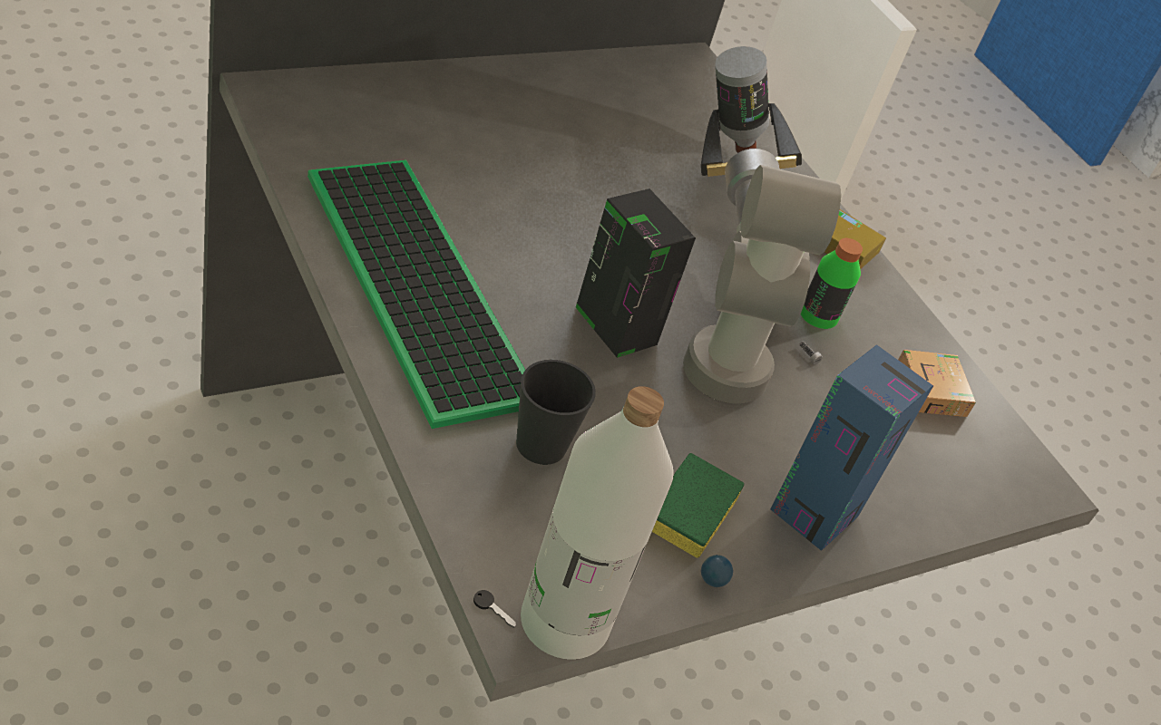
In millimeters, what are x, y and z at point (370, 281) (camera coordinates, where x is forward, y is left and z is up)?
(1529, 242, 94)

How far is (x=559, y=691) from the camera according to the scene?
1955 mm

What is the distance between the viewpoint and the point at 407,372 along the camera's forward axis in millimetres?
1443

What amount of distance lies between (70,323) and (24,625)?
1.979 feet

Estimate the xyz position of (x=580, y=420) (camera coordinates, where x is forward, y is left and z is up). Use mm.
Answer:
(1363, 0, -59)

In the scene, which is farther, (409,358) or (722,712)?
(722,712)

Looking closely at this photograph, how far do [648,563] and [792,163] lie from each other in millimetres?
647

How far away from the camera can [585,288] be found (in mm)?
1564

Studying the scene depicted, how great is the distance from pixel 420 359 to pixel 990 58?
103.99 inches

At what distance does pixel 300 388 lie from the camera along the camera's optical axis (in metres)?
2.264

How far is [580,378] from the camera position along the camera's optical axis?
1390 mm

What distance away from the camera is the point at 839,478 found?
134.3 cm

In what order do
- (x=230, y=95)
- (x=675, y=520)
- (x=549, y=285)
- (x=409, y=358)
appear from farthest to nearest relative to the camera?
(x=230, y=95)
(x=549, y=285)
(x=409, y=358)
(x=675, y=520)

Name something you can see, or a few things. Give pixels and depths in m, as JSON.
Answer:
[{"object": "box", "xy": [850, 445], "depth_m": 1.314}, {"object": "bolt", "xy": [811, 353], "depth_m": 1.613}]

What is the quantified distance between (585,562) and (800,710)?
100.7 cm

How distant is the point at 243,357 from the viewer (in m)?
2.177

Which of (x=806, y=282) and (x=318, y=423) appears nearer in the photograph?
(x=806, y=282)

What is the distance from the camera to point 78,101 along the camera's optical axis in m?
2.678
